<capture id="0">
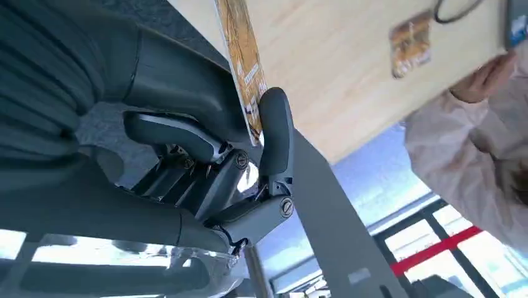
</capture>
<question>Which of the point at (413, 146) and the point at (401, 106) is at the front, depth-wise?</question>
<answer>I'd say the point at (401, 106).</answer>
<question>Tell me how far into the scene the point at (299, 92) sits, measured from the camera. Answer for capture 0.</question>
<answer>Estimated at 14.3 in.</answer>
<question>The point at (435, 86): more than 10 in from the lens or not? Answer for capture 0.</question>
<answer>yep</answer>
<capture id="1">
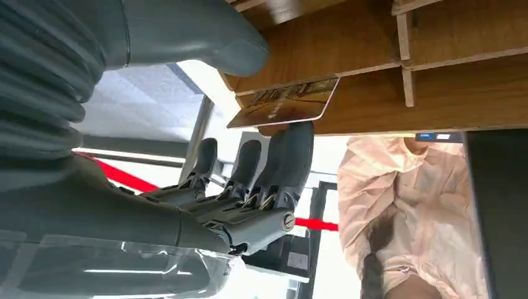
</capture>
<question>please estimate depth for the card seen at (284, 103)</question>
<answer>5.8 in.</answer>
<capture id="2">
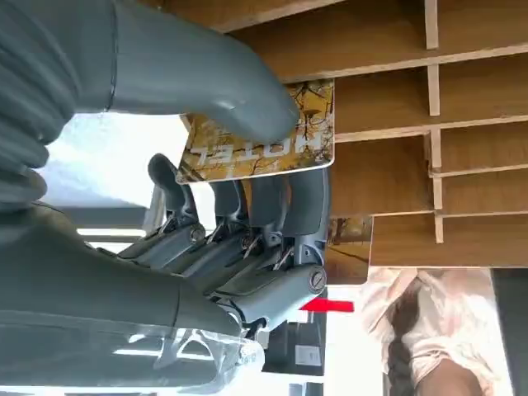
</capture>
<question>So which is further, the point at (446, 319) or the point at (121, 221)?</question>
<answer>The point at (121, 221) is deeper.</answer>
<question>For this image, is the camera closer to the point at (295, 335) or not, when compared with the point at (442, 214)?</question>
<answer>nope</answer>
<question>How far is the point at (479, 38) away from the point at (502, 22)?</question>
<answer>About 0.4 in apart.</answer>
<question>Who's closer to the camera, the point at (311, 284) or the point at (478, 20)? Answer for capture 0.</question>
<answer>That would be the point at (478, 20).</answer>
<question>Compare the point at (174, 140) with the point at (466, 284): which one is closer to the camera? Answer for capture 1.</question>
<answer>The point at (466, 284) is in front.</answer>
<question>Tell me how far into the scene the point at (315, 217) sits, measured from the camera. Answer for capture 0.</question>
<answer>38.9 in or so.</answer>
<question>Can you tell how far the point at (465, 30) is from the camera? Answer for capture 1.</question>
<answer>The point at (465, 30) sits about 4.5 in away.</answer>
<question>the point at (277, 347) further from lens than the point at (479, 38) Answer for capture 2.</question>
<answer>yep</answer>
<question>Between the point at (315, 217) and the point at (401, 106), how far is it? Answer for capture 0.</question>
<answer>Around 24.5 in.</answer>
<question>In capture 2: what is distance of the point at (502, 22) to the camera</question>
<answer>It's about 4.4 in away.</answer>
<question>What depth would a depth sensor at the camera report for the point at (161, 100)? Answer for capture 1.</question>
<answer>It's 85.8 in away.</answer>
